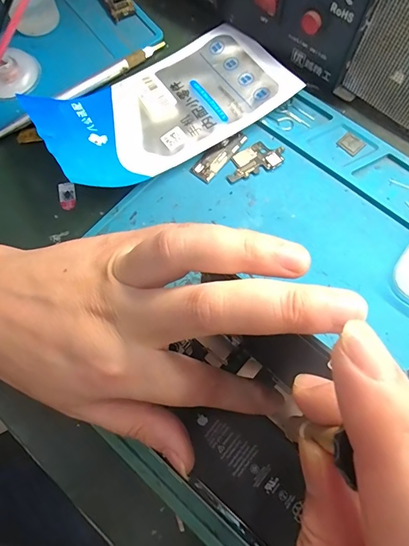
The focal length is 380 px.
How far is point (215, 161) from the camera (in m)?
0.25
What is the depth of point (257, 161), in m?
0.25
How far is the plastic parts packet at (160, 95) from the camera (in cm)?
24.9
